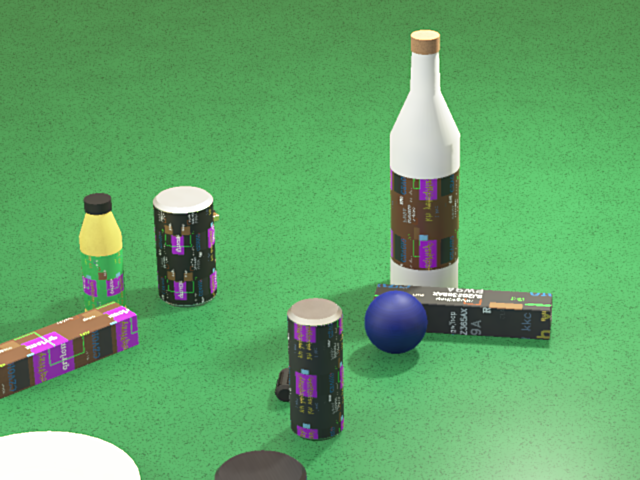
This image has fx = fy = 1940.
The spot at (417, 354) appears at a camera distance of 2.1 m.
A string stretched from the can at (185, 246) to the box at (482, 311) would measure 0.3 m.
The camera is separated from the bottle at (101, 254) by 2.1 m.
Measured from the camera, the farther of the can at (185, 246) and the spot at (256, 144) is the spot at (256, 144).
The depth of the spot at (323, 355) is 1.9 m.
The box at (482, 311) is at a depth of 2.1 m.
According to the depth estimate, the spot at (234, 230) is 2.3 m from the camera.
